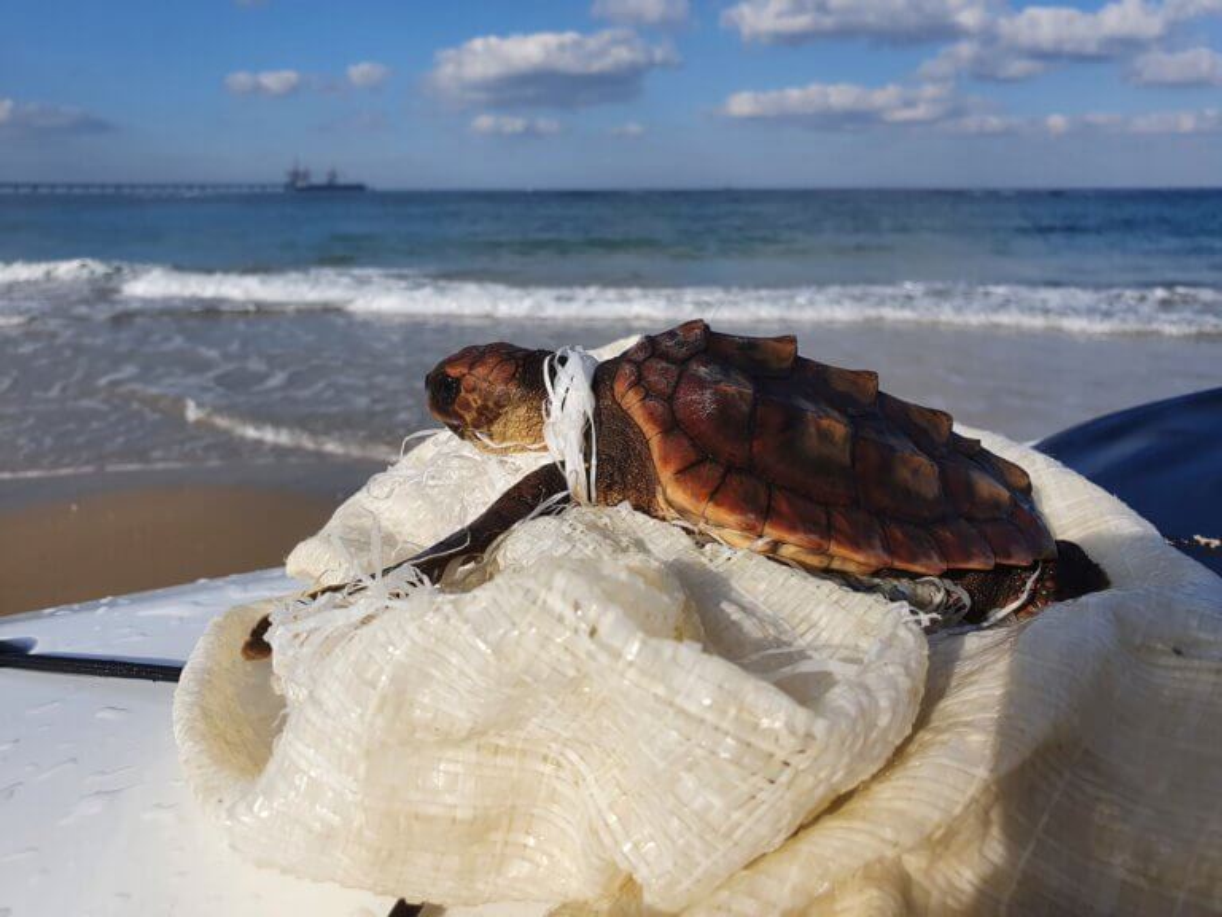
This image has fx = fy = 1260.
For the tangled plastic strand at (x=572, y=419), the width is 2 cm.
